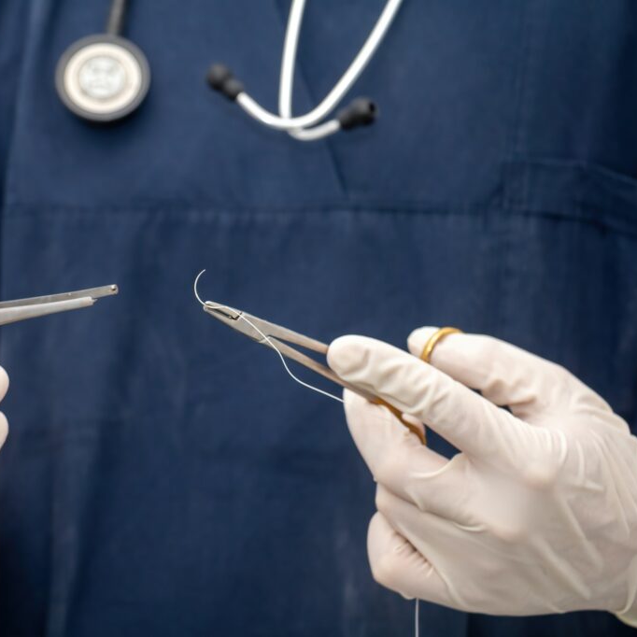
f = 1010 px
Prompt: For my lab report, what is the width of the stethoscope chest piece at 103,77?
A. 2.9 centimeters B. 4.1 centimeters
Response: B

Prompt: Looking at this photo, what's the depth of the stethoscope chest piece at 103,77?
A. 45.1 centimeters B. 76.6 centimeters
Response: A

